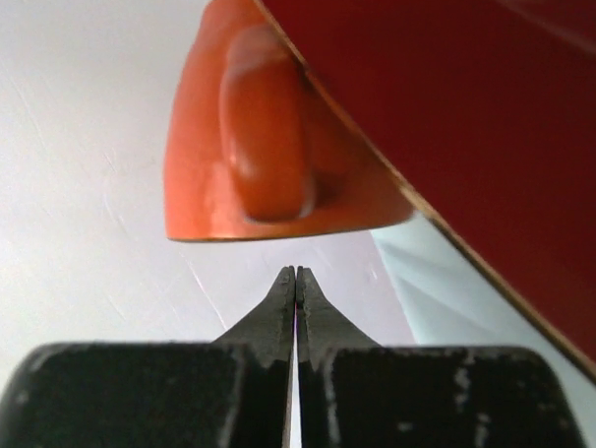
How far back from the lens is point (136, 168)? Roughly is fine. Say it as you would aloud.
seventeen centimetres
From the camera, how far is point (124, 122)? Roughly is fine. Say it as you would aloud.
sixteen centimetres
So how far is point (30, 372) from point (179, 256)? Roughly is fine. Say it as you would aloud.
sixteen centimetres
depth from camera for point (130, 232)
Roughly is fine. Say it as you would aloud.
seventeen centimetres
